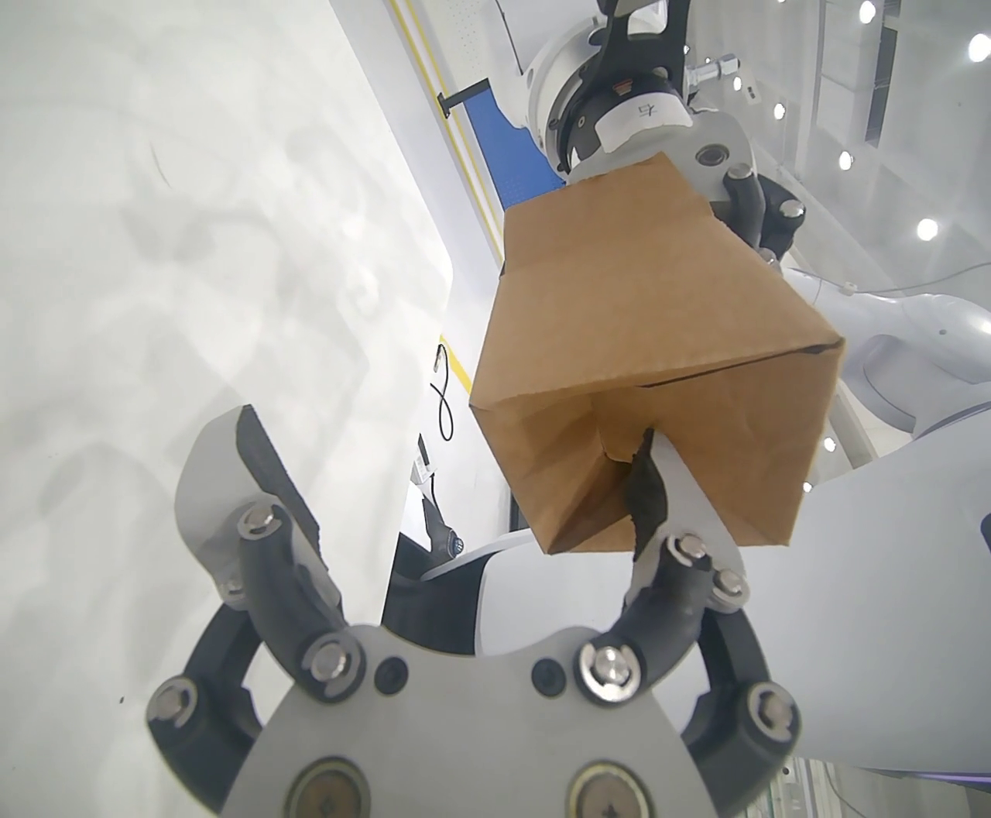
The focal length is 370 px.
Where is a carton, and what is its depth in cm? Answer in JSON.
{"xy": [650, 309], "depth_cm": 9.0}
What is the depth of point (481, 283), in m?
2.611
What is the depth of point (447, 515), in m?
1.663
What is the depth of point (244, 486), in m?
0.087
